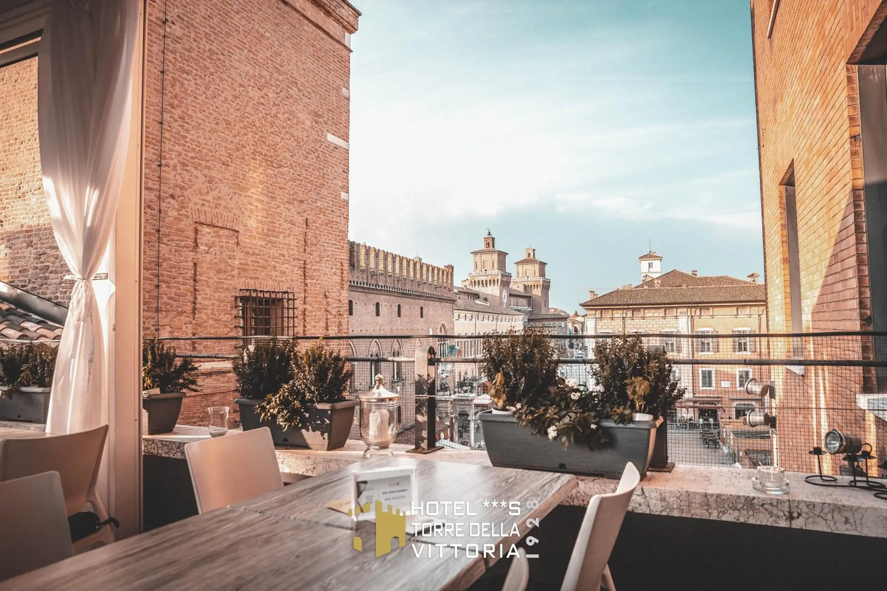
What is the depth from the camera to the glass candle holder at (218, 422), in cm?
304.5
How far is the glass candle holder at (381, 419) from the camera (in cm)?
241.4
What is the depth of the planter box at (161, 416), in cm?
369.5
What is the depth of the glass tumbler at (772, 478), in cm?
223.6
